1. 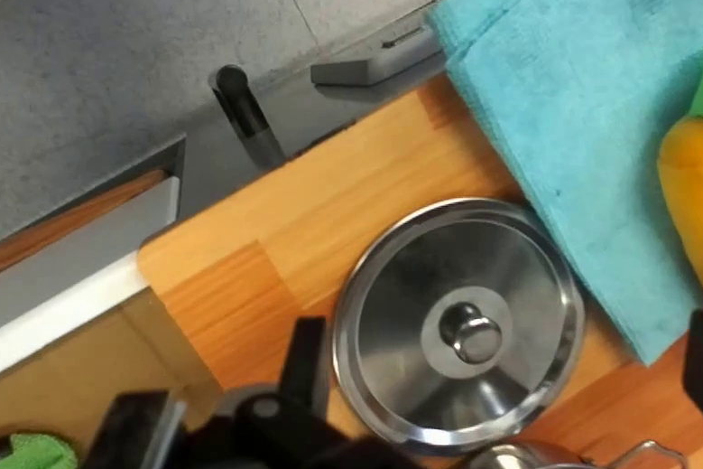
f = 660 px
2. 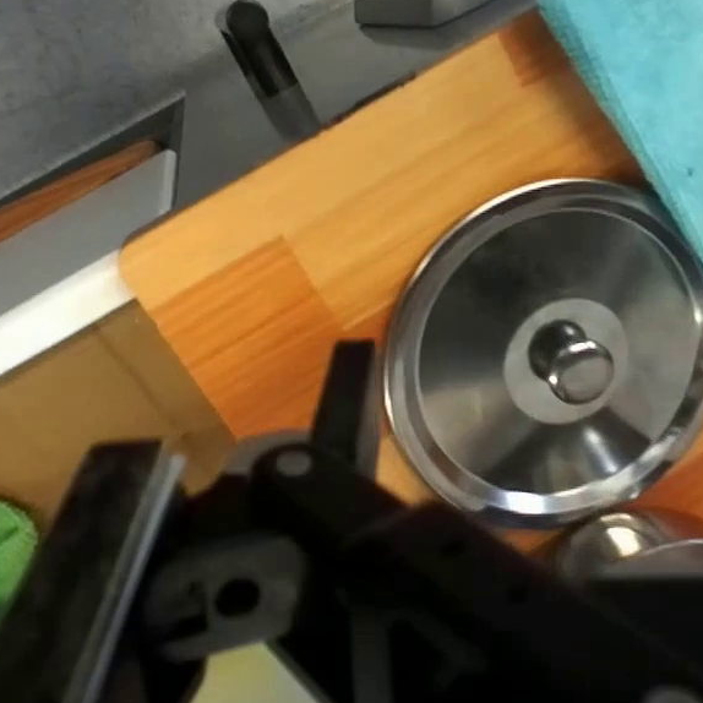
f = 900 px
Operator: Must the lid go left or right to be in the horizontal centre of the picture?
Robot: left
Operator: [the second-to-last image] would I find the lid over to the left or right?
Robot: right
